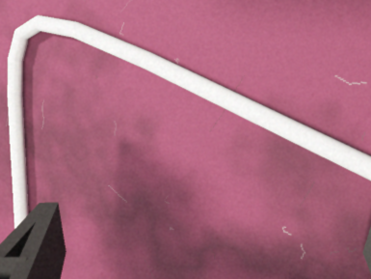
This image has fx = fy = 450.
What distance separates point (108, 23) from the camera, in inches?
The depth is 5.1 in.
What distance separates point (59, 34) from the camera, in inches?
The depth is 5.3 in.
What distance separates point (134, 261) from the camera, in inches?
The depth is 5.6 in.
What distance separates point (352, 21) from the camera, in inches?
The depth is 3.9 in.
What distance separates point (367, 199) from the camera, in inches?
The depth is 4.2 in.
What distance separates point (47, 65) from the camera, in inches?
The depth is 5.7 in.
